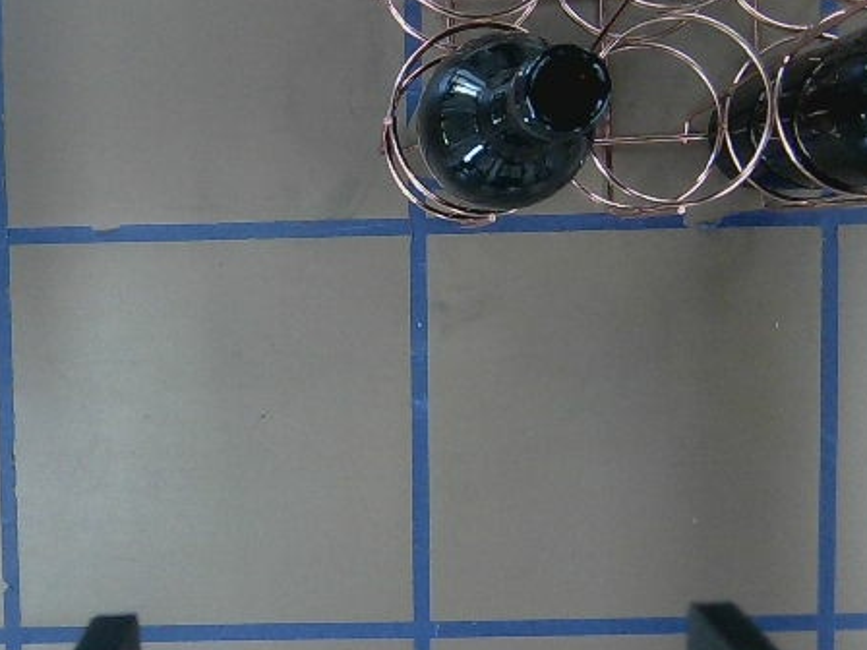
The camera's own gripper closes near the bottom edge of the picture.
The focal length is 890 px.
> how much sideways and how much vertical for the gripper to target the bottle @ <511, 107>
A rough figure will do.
Right: 0.04 m; up: 0.11 m.
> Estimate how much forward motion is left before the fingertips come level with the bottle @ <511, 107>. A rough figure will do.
0.13 m.
